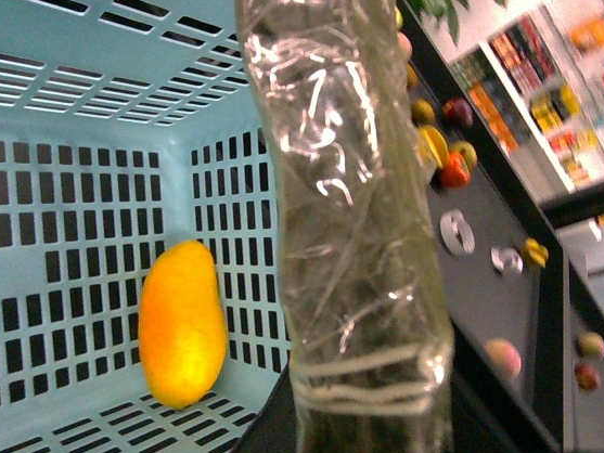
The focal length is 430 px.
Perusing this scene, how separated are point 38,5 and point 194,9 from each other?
6.3cm

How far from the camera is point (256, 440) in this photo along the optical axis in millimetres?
71

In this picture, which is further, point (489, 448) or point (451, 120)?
point (451, 120)

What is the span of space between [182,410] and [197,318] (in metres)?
0.062

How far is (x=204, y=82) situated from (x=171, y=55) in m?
0.042

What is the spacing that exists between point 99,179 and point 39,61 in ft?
0.359

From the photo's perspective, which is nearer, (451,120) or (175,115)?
(175,115)

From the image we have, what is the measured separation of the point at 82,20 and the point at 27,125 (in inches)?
4.85

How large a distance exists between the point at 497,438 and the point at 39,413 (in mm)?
288

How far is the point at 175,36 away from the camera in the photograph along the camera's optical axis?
217mm

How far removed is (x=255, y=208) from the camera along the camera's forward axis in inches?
11.86

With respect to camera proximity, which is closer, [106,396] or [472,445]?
[472,445]

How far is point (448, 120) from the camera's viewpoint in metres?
1.241

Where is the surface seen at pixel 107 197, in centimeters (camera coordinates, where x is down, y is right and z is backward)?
(-2.1, -14.2, -31.5)

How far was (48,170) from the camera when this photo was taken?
0.287 m

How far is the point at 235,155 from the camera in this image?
0.327 m

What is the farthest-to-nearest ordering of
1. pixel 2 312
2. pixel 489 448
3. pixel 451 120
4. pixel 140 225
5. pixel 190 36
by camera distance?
pixel 451 120
pixel 140 225
pixel 2 312
pixel 190 36
pixel 489 448

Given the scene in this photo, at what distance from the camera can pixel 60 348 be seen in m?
0.280

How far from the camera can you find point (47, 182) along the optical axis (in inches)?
11.26

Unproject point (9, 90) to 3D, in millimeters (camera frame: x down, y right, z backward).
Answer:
(-79, -170, -250)

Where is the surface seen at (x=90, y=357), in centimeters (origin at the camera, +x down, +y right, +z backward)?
(9.3, -15.0, -30.4)

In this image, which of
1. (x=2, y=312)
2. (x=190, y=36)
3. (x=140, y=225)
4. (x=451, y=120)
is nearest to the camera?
(x=190, y=36)

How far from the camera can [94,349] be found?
297 millimetres
